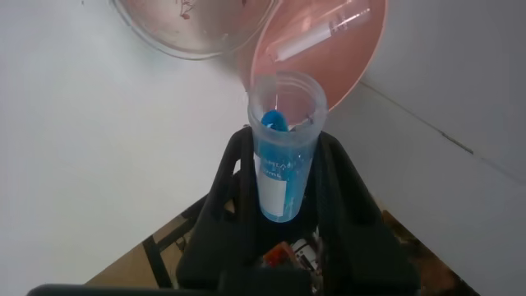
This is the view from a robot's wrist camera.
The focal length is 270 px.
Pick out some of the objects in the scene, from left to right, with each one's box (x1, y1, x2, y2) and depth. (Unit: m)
1. clear glass bowl: [112, 0, 277, 60]; 0.229 m
2. pink bowl: [238, 0, 387, 109]; 0.292 m
3. white plastic tube: [275, 22, 332, 62]; 0.244 m

